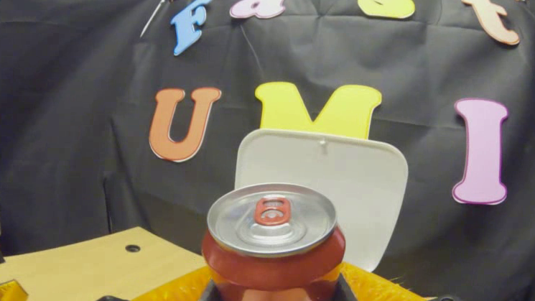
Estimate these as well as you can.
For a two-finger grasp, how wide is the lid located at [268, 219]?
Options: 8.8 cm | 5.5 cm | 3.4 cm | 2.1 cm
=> 5.5 cm
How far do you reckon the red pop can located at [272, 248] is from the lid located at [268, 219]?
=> 1.7 cm
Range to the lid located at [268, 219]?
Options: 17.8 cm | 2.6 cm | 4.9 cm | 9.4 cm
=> 9.4 cm
